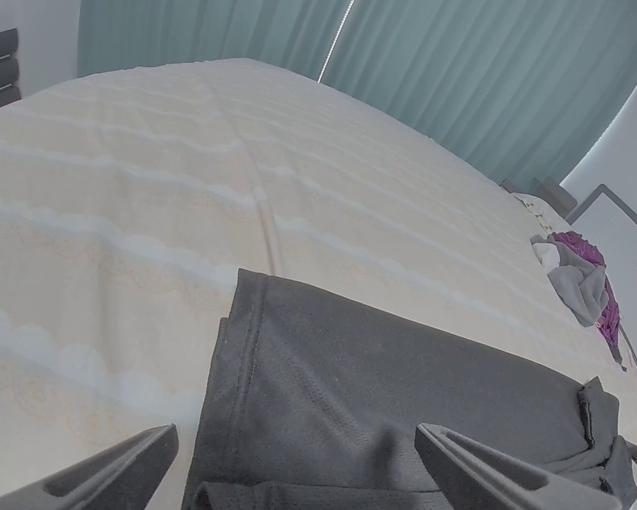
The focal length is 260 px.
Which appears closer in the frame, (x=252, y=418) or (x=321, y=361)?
(x=252, y=418)

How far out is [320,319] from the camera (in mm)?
139

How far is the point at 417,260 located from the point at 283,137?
0.233 metres

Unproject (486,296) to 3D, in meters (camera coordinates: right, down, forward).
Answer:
(0.191, 0.041, 0.267)

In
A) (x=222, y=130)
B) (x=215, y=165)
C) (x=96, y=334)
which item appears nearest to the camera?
(x=96, y=334)

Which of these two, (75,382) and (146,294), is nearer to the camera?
(75,382)

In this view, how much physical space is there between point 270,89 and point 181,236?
0.575 m

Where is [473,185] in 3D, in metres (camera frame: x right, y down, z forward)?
(0.485, -0.231, 0.763)

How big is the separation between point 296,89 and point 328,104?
109 millimetres

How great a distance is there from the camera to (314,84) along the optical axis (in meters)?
0.971

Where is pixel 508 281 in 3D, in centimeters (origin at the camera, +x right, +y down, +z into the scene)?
(27.5, 2.8, 33.2)

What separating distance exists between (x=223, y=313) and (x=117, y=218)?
0.095 meters

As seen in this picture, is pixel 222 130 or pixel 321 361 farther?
pixel 222 130

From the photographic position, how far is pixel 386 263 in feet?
0.724

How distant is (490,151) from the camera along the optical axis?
1.445m

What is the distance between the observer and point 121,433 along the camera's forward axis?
6.7cm

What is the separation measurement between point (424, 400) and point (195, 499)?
13.0 centimetres

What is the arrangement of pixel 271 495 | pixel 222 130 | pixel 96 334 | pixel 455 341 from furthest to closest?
pixel 222 130, pixel 455 341, pixel 96 334, pixel 271 495

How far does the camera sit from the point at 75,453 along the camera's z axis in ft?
0.172

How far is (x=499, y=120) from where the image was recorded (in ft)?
4.320

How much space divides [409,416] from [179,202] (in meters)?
0.200

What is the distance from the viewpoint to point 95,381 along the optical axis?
0.075 meters

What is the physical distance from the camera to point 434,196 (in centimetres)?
43.7
